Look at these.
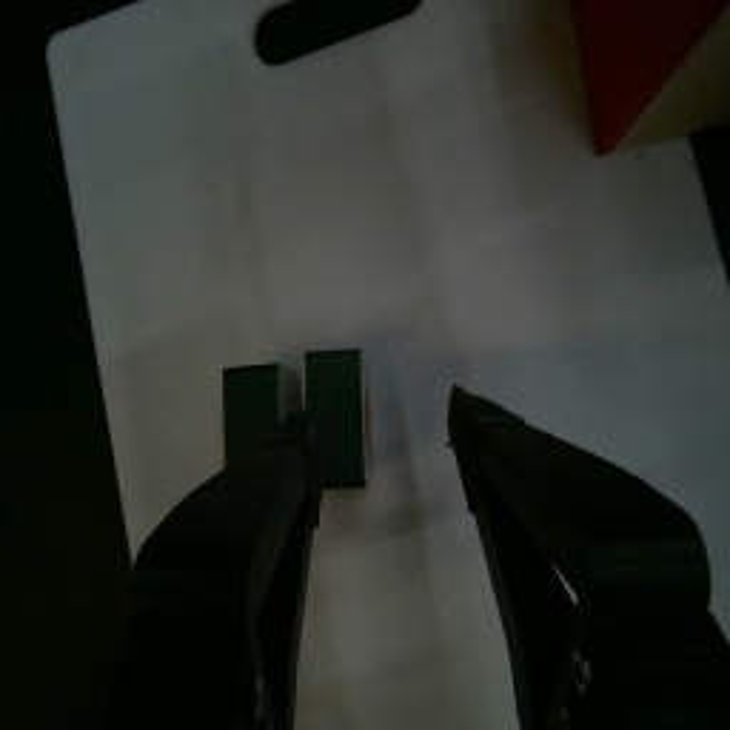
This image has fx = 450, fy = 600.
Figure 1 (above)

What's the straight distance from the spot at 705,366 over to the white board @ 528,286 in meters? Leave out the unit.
0.079
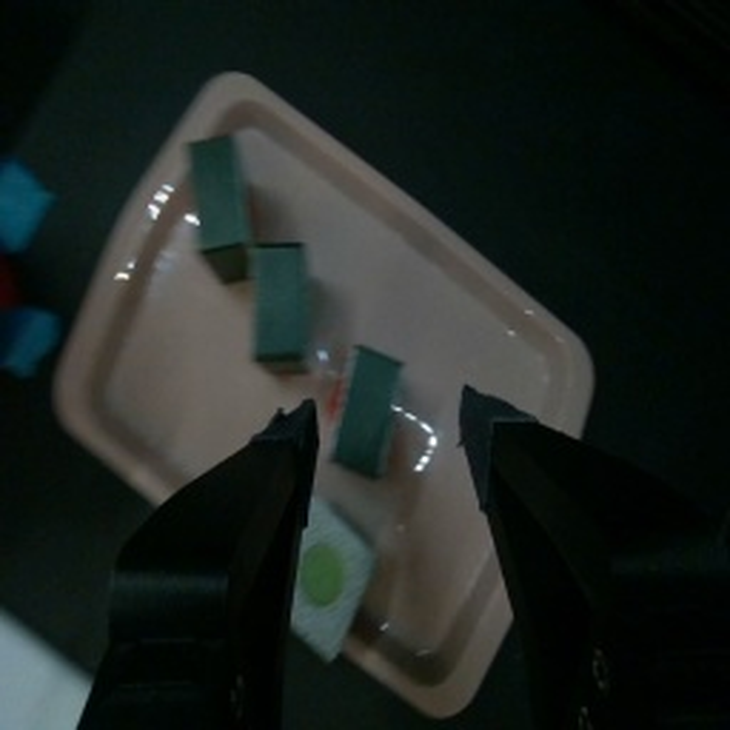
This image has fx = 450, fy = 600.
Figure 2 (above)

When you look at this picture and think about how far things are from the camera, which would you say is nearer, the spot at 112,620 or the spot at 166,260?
spot at 112,620
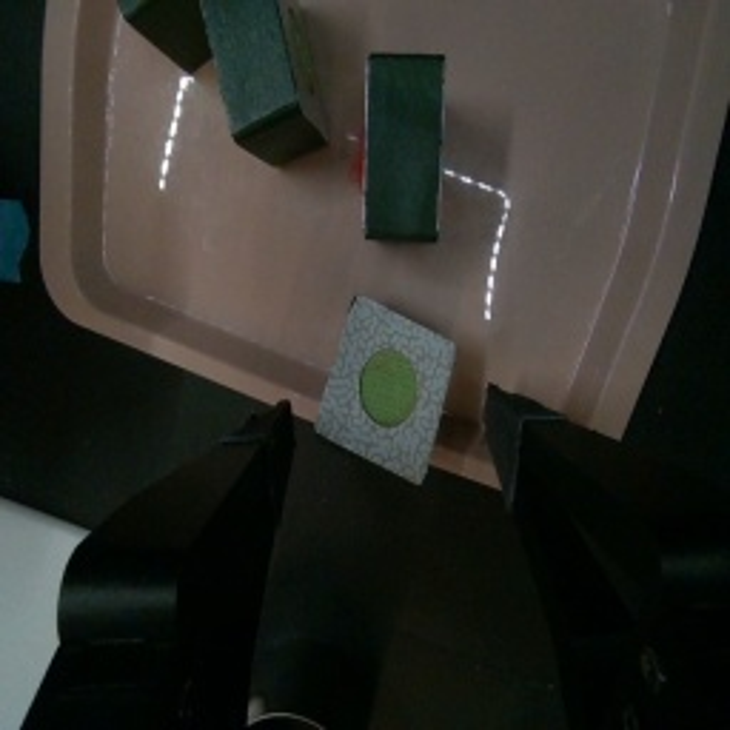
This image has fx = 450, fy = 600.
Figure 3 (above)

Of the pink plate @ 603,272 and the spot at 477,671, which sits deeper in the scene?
spot at 477,671
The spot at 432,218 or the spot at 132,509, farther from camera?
spot at 432,218
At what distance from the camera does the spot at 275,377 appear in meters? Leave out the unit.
0.167
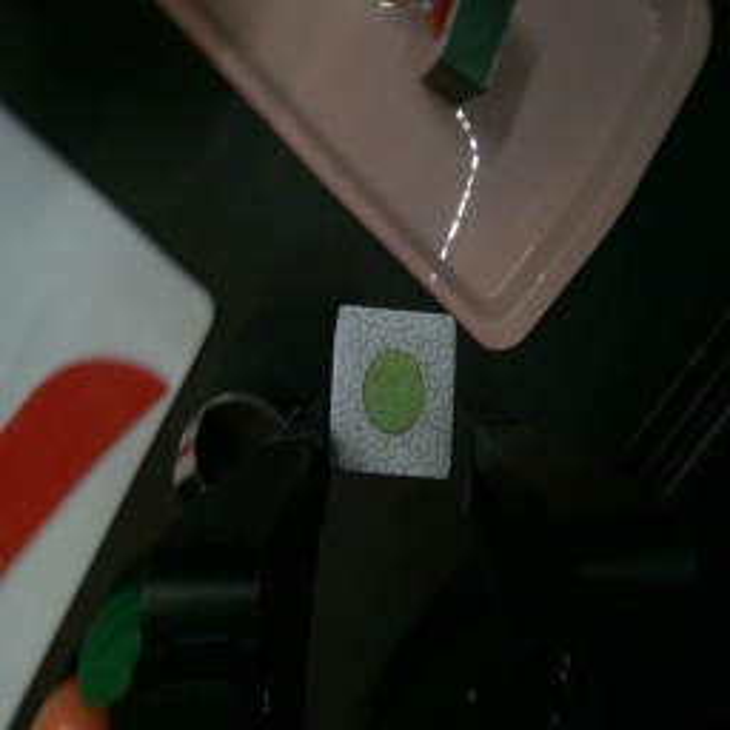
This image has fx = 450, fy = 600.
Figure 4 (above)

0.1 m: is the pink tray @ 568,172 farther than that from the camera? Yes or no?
yes
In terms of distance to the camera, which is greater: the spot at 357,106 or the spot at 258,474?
spot at 357,106
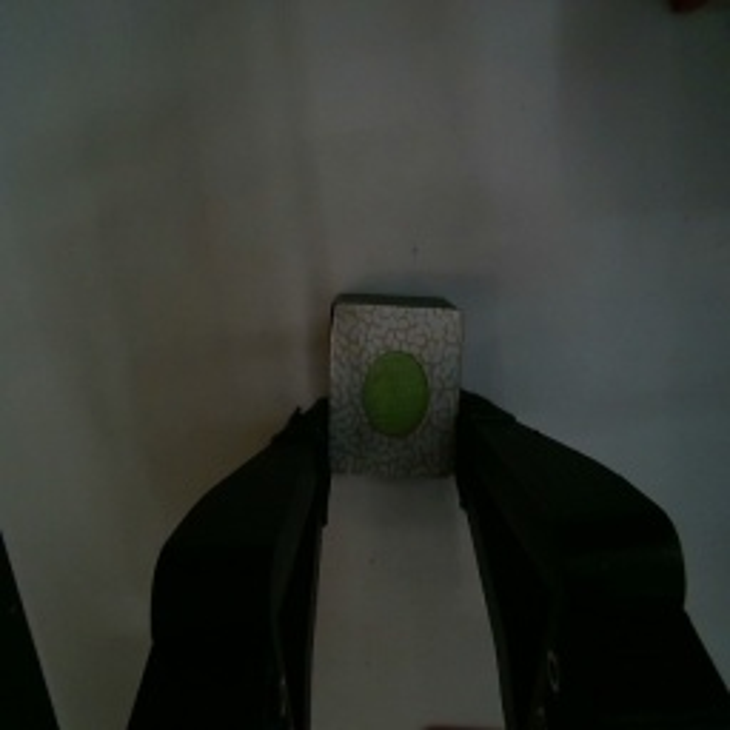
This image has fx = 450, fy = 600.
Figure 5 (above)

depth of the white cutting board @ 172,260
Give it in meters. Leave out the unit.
0.146
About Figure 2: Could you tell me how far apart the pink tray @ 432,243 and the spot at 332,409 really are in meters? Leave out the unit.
0.086
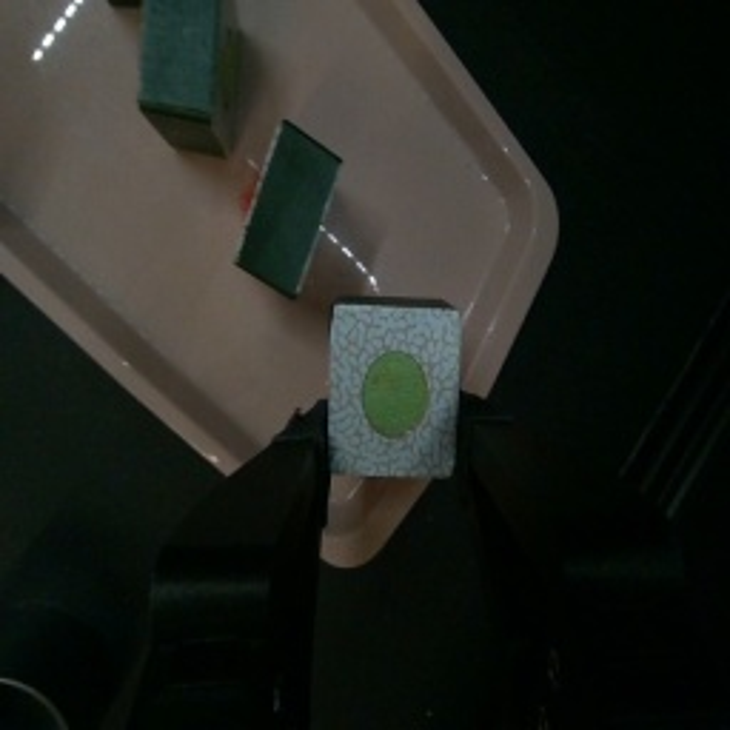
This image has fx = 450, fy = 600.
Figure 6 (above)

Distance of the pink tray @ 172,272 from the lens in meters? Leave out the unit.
0.172
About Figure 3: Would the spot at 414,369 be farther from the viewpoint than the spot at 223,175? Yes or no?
no
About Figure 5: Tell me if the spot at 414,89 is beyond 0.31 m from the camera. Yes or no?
no
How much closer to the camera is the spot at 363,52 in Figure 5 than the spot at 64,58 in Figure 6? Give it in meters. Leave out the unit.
0.024
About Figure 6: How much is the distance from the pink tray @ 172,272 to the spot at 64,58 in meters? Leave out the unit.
0.066
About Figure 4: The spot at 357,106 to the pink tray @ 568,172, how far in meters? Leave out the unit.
0.107
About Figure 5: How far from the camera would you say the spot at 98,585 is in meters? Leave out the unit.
0.169
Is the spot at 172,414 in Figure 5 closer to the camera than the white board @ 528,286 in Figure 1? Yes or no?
yes
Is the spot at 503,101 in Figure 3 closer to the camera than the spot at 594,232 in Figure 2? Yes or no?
yes
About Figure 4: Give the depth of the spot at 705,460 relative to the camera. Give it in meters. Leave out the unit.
0.241
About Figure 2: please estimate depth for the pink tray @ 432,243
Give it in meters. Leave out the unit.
0.241
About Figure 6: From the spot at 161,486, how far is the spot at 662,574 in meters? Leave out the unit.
0.171
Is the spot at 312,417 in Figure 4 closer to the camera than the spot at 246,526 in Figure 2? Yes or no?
no
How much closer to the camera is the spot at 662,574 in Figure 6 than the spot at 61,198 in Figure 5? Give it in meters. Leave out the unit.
0.071
